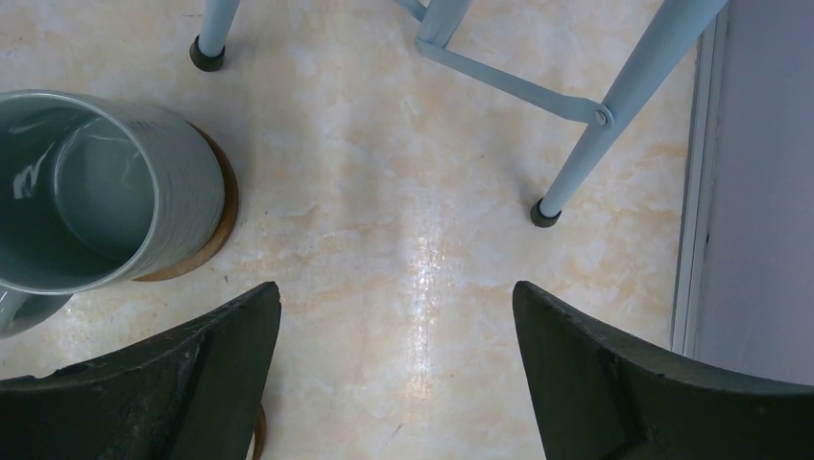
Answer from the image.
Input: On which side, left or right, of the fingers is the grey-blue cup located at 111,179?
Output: Left.
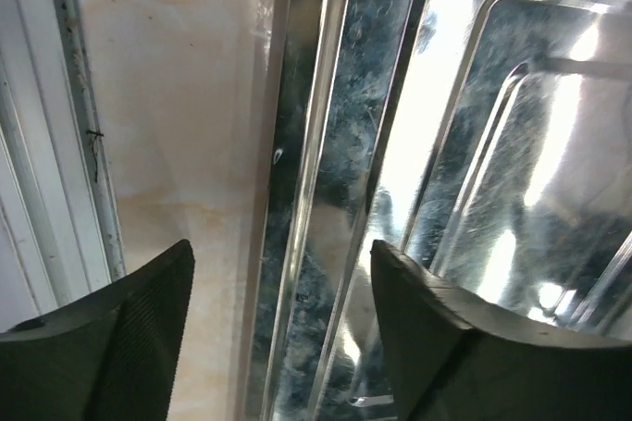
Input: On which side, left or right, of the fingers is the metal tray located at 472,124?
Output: Right.
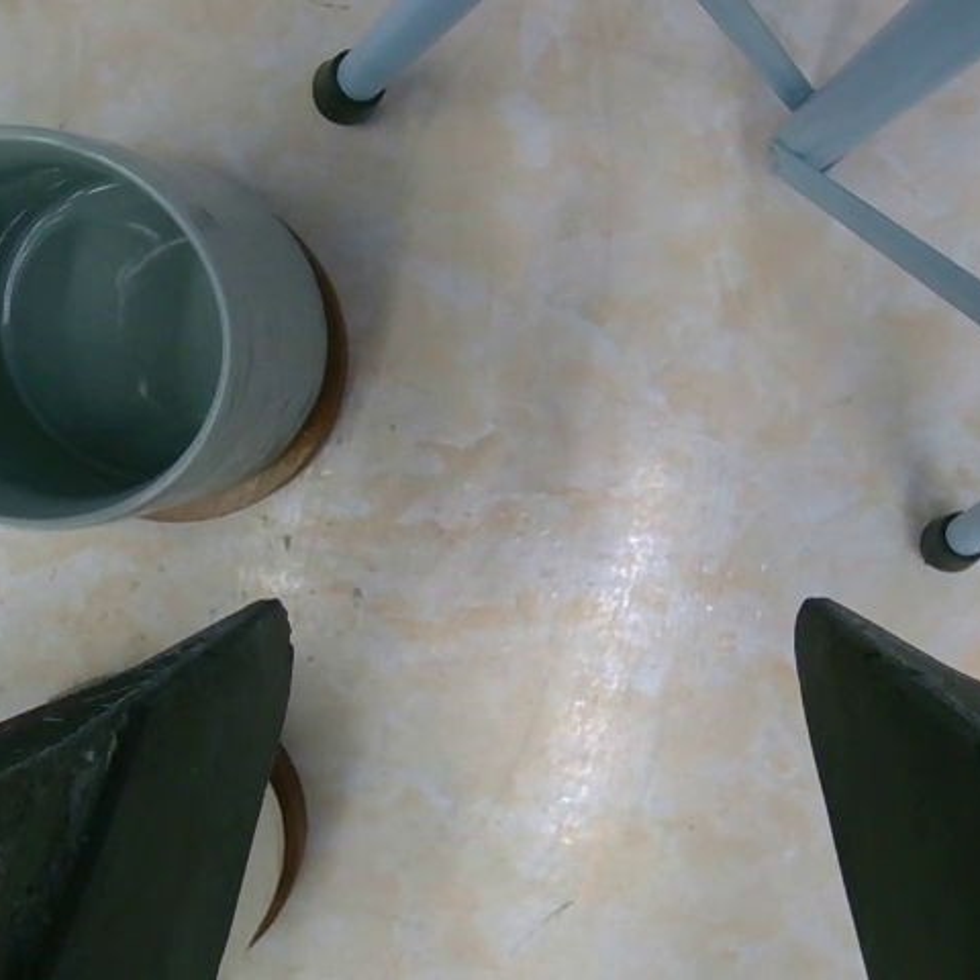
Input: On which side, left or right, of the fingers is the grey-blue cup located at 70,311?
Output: Left.
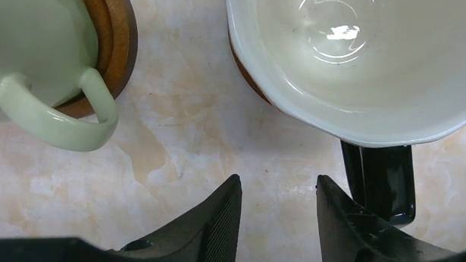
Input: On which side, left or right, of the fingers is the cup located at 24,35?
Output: Left.
